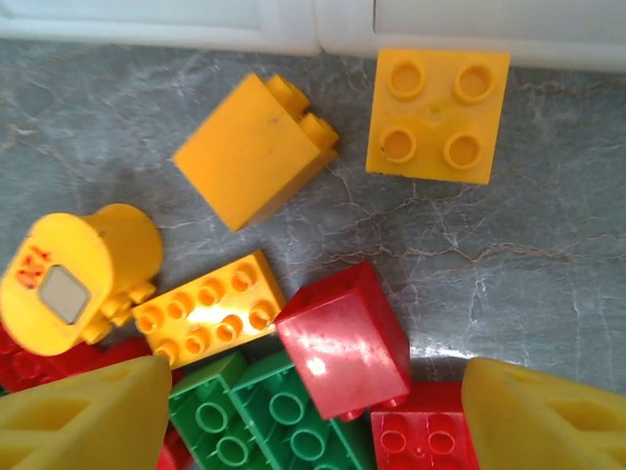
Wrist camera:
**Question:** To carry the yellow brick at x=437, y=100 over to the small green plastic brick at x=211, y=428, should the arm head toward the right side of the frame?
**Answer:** no

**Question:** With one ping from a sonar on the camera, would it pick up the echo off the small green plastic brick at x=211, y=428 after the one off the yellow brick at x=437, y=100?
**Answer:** yes

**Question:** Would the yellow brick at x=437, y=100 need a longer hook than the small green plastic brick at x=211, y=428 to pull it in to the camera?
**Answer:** no

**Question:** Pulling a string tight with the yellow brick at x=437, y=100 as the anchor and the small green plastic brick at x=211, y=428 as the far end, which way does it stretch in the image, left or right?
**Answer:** left

